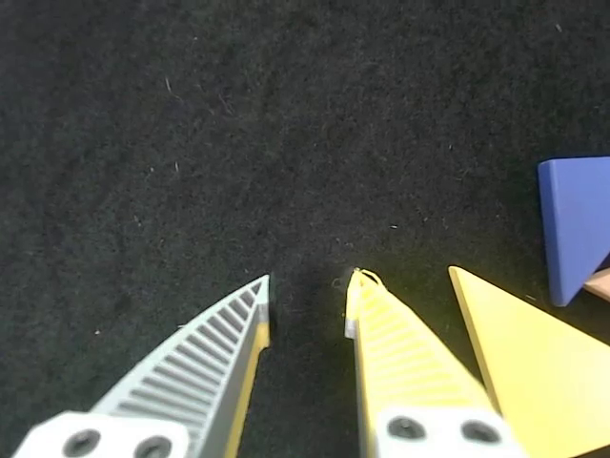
[request] In this image, is the yellow triangle at [534, 363] over 6.9 cm away from the camera?
[A] No [B] Yes
[reply] [B] Yes
[request] What's the camera's distance to the black worktop at [192, 143]?
[A] 7 cm [B] 14 cm [C] 10 cm [D] 5 cm
[reply] [B] 14 cm
[request] Depth to point [330, 131], please.
[A] 31 cm [B] 15 cm
[reply] [B] 15 cm
[request] please estimate depth for point [262, 65]
[A] 15 cm [B] 3 cm [C] 30 cm [D] 7 cm
[reply] [A] 15 cm
[request] Depth to point [298, 202], please.
[A] 7 cm [B] 15 cm
[reply] [B] 15 cm
